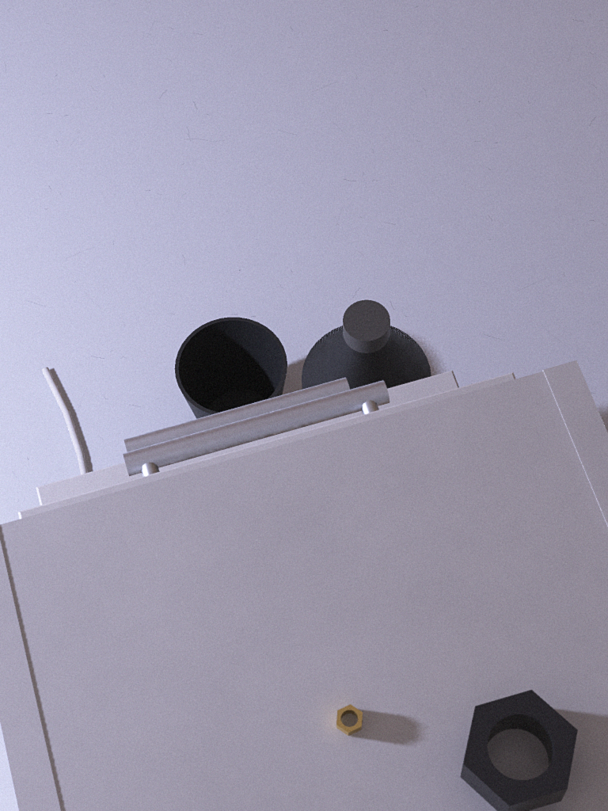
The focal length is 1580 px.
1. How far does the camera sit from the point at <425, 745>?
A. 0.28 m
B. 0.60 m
B
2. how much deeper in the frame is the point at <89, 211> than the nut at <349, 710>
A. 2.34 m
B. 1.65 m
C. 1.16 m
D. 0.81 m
D
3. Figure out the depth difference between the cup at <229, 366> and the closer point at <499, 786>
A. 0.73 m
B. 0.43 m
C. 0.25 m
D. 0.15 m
A
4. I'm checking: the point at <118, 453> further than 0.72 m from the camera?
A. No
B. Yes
B
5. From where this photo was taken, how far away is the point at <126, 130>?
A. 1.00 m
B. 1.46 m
B
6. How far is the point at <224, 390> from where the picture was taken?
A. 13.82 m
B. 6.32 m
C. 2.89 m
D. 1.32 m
D
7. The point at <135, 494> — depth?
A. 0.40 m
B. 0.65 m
B
